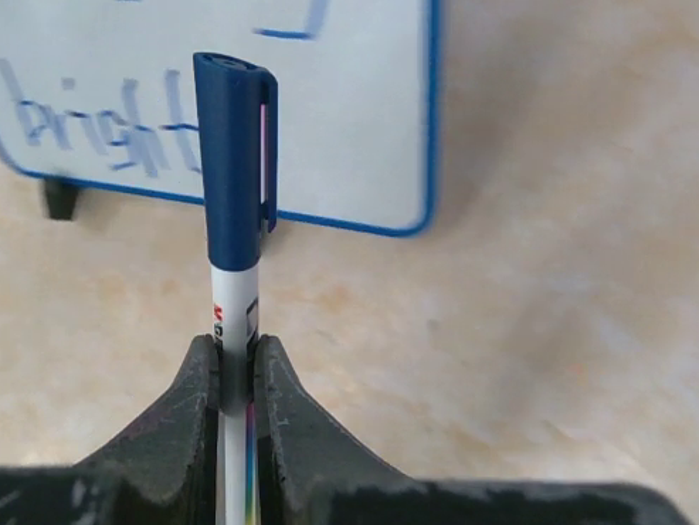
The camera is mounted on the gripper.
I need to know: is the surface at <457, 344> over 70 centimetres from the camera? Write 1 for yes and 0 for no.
0
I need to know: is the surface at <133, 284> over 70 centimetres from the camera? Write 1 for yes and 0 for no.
0
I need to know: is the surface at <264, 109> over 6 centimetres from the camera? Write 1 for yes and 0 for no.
1
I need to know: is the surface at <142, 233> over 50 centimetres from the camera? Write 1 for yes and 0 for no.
0
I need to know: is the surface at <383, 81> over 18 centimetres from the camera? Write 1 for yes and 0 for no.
1
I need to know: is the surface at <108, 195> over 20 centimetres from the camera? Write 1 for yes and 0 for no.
1
